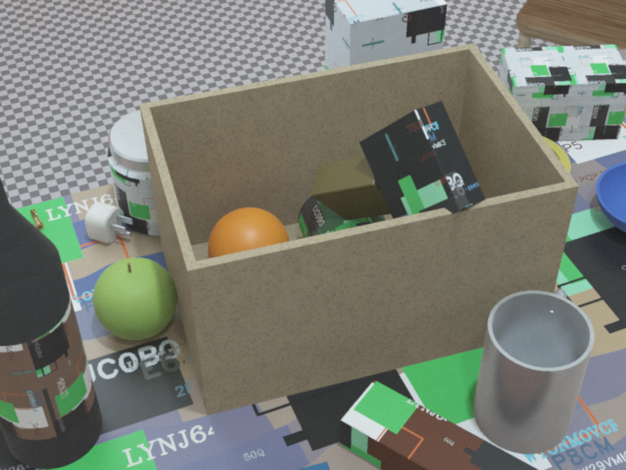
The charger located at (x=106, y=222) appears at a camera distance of 93.9 cm.
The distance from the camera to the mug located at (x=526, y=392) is 73.7 cm.
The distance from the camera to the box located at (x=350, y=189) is 81.1 cm.
